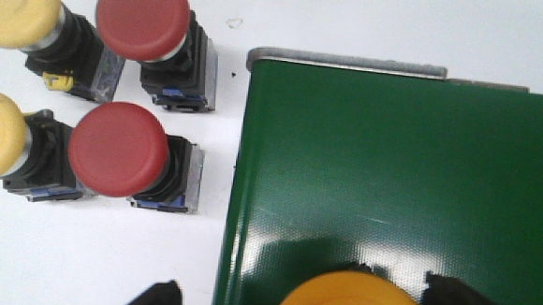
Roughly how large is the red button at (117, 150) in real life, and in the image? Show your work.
Physical size ≈ 3.7 cm
Opposite edges: (84, 184), (153, 115)
Size in the image = √((153 − 84)² + (184 − 115)²) = 98 px
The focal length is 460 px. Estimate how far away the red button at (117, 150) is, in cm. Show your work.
Distance = focal length × physical size / size in the image = 460 × 3.7 / 98 = 17.4 cm
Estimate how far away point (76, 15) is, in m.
0.221
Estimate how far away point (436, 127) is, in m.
0.182
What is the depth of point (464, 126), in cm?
18.2
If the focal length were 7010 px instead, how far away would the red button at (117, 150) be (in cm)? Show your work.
Distance = focal length × physical size / size in the image = 7010 × 3.7 / 98 = 264.7 cm
